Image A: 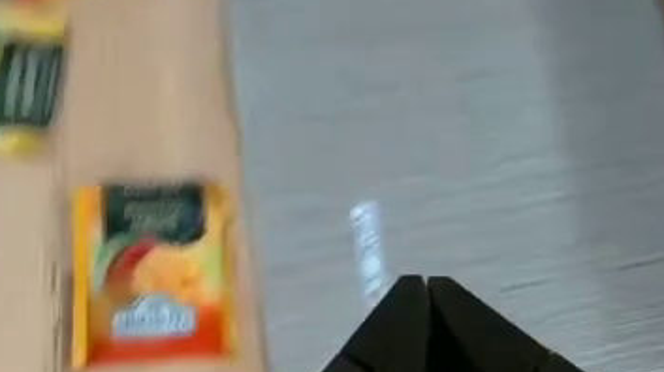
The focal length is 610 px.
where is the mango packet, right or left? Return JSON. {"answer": "left"}
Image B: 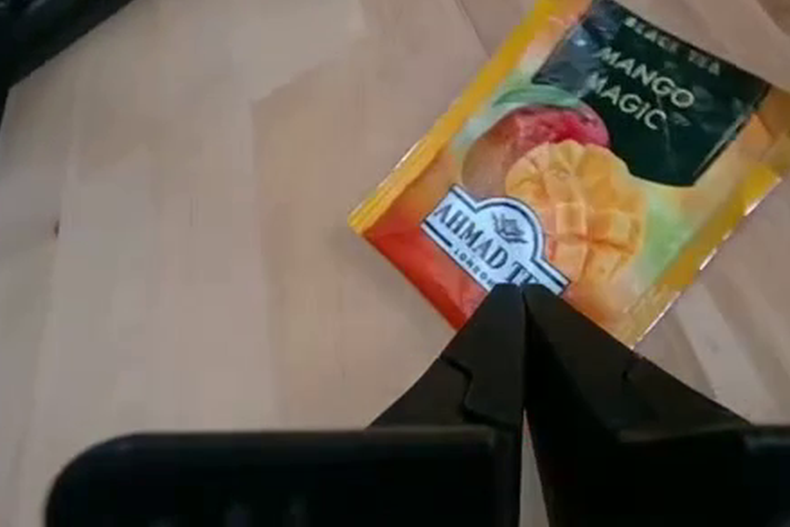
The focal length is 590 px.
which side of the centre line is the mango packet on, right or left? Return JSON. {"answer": "right"}
